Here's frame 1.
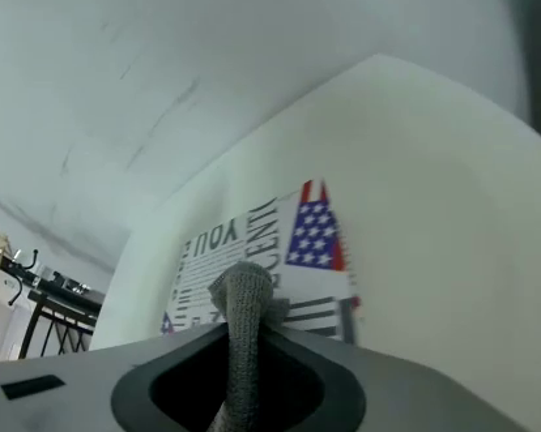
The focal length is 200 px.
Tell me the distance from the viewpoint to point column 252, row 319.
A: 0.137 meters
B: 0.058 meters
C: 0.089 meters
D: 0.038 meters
C

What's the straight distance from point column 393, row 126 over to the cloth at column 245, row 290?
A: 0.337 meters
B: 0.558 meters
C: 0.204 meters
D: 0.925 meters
C

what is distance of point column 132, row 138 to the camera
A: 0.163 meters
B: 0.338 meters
B

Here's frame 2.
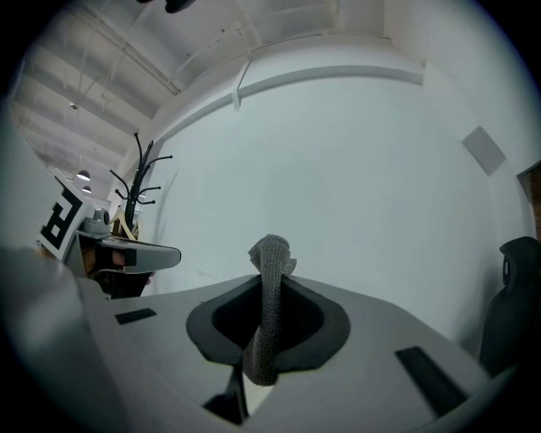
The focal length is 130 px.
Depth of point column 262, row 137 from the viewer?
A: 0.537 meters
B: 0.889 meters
A

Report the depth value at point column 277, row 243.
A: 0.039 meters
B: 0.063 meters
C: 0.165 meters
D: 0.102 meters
D

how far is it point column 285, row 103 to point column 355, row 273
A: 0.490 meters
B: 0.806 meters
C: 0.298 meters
B

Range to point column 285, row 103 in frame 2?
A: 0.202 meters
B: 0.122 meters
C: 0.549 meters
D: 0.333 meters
C

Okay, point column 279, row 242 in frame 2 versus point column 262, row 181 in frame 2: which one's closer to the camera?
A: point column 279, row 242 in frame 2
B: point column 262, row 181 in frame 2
A

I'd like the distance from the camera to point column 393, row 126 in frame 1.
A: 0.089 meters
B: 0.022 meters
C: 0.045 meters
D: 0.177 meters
D

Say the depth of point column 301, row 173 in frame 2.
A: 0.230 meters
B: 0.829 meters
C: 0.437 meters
C

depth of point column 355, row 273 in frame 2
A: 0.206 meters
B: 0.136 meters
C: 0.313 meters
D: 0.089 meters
C

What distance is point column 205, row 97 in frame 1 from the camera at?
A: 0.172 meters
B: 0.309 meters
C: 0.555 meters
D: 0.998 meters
B

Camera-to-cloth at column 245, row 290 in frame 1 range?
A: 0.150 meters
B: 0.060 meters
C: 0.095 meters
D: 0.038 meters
C

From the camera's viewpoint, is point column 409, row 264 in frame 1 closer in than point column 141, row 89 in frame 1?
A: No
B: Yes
B

